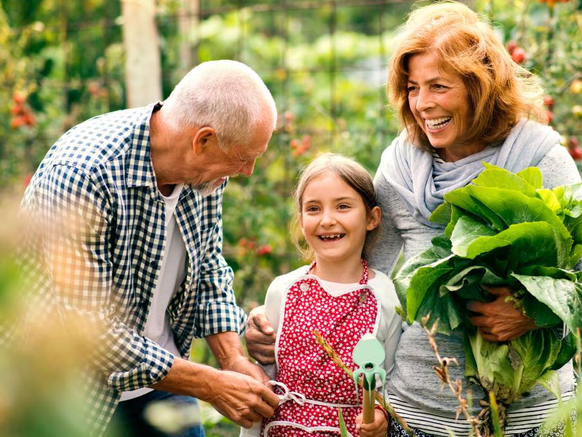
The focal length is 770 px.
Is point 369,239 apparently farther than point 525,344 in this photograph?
Yes

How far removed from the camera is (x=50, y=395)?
2.14 ft

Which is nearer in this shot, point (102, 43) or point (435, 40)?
point (435, 40)

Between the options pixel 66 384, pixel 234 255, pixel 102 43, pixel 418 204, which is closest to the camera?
pixel 66 384

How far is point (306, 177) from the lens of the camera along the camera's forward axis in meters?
2.65

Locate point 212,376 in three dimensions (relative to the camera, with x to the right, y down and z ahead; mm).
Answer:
(-245, 493, 2430)

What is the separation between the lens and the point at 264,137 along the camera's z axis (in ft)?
8.18

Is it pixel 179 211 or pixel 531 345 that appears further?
pixel 179 211

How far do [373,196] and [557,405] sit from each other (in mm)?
897

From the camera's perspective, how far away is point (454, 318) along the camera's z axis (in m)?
2.07

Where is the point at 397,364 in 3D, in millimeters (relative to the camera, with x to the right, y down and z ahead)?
(342, 468, 2462)

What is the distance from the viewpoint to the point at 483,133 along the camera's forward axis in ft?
8.01

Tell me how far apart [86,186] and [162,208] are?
29 centimetres

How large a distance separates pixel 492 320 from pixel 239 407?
0.85 meters

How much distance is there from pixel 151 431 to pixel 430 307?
1.28m

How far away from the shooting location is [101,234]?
2341mm

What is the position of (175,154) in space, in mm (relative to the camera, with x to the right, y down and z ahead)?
(-364, -204, 2471)

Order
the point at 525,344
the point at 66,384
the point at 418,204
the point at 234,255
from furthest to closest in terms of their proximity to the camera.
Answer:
the point at 234,255 → the point at 418,204 → the point at 525,344 → the point at 66,384

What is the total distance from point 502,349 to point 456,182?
569 millimetres

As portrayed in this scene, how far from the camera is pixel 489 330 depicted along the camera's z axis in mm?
2072

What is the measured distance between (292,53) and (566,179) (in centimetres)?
778

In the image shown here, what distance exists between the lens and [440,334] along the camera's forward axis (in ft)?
7.60

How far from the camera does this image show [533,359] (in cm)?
207
